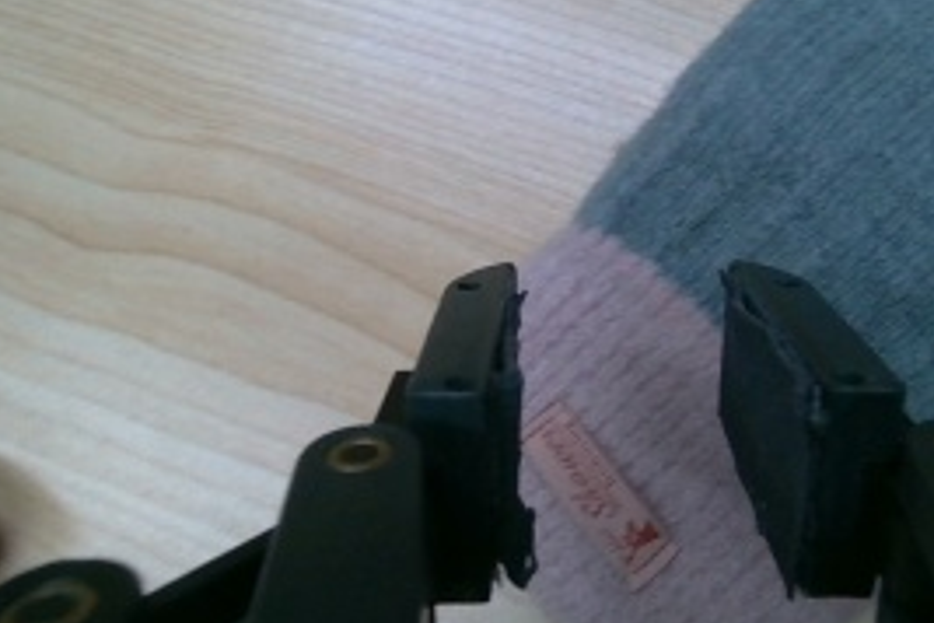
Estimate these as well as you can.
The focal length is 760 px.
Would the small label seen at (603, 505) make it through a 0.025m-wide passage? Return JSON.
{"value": true}
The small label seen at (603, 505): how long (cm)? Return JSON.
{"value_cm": 3.1}
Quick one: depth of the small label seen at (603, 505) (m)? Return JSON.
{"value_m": 0.123}
